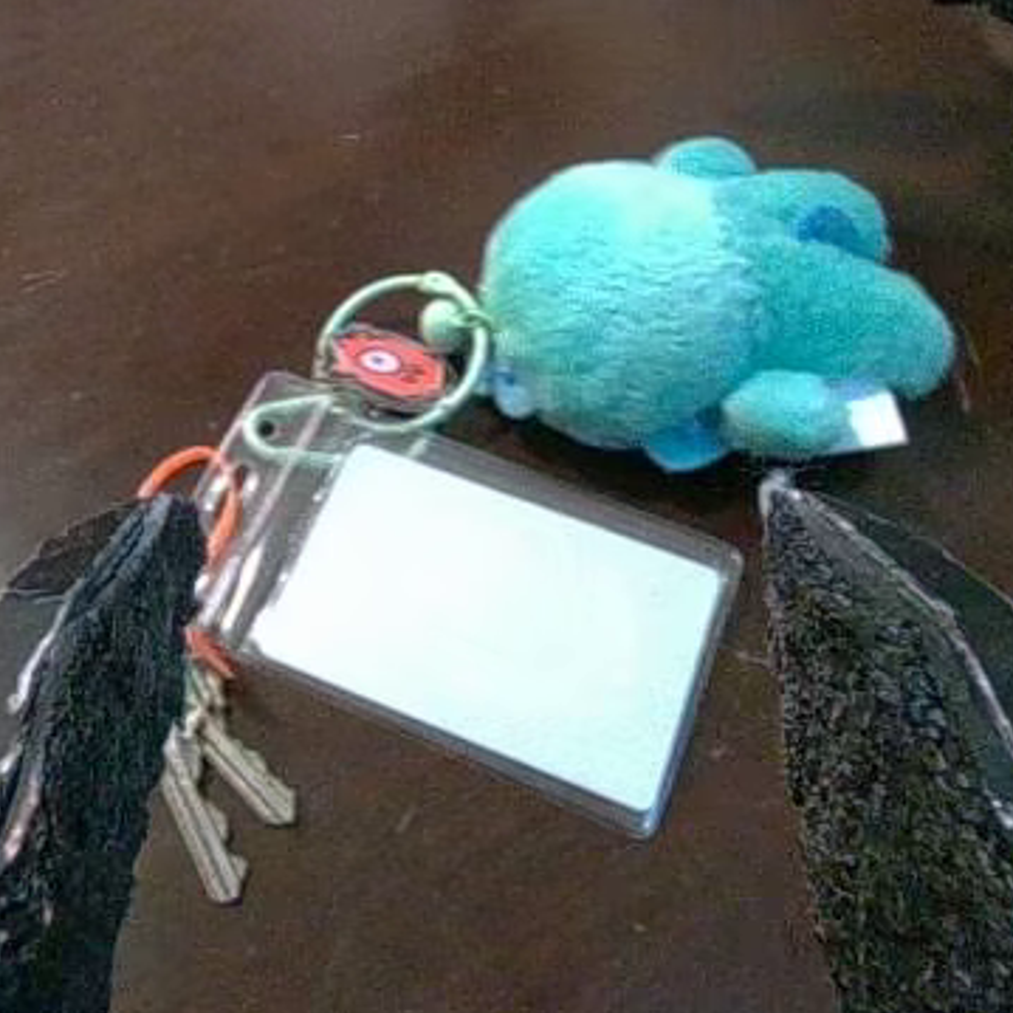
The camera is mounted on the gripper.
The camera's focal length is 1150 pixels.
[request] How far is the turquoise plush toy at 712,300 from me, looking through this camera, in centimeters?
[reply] ~22.2 centimeters
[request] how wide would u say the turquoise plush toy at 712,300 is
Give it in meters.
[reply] ~0.087 meters
